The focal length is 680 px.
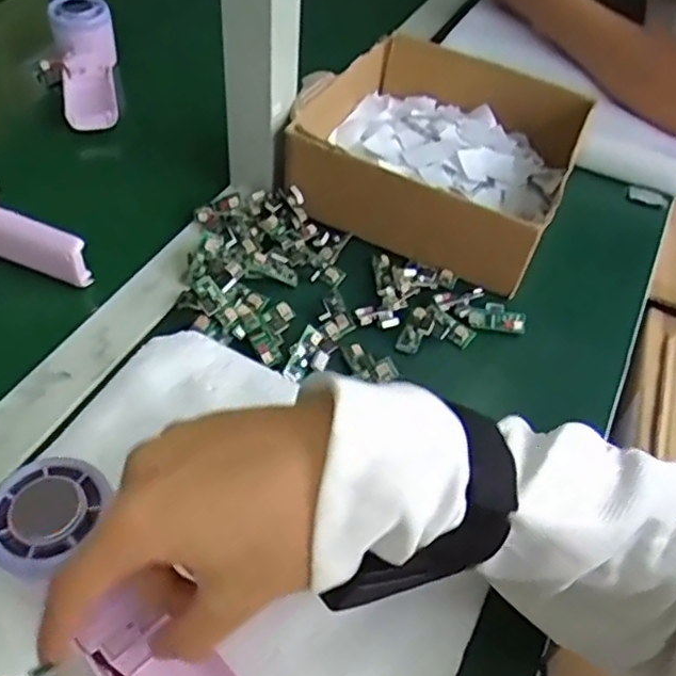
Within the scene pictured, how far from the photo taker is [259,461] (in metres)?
0.237

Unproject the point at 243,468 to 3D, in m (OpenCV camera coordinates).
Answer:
(-0.033, 0.045, 0.236)

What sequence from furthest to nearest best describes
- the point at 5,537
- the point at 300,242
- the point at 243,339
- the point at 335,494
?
1. the point at 300,242
2. the point at 243,339
3. the point at 5,537
4. the point at 335,494

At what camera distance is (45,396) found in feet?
1.356

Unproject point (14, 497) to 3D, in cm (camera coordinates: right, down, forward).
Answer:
(-14.6, 7.2, 30.6)

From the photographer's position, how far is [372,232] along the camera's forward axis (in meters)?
0.528

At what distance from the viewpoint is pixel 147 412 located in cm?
39.8

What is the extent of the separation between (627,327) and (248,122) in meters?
0.318

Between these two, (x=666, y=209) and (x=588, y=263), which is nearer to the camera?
(x=588, y=263)

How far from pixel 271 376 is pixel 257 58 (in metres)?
0.219

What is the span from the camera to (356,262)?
1.680 ft

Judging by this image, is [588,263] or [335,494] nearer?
[335,494]

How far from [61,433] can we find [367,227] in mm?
267

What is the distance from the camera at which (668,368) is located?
19.58 inches

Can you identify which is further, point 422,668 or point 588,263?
point 588,263

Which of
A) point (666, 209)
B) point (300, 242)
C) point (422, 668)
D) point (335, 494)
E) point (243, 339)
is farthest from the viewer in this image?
point (666, 209)

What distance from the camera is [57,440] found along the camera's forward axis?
0.381 meters

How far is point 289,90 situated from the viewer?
505mm

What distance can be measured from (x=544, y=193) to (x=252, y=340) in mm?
280

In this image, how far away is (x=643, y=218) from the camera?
1.915 ft

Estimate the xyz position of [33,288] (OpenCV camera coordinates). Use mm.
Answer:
(-223, -36, 499)

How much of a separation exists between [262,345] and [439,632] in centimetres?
20.5

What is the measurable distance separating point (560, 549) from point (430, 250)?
0.286 meters
